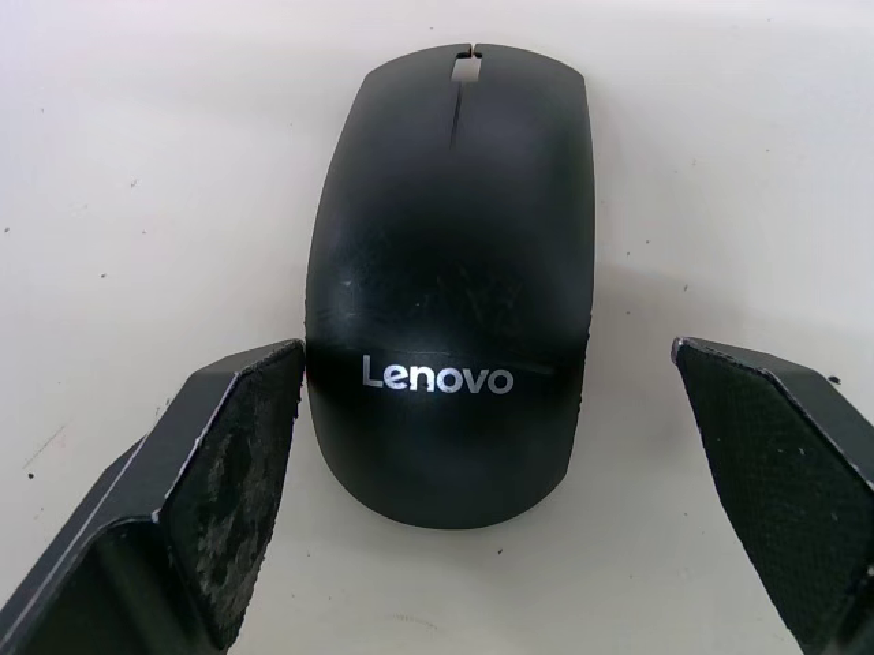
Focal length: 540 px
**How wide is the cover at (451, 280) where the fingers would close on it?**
5.4 centimeters

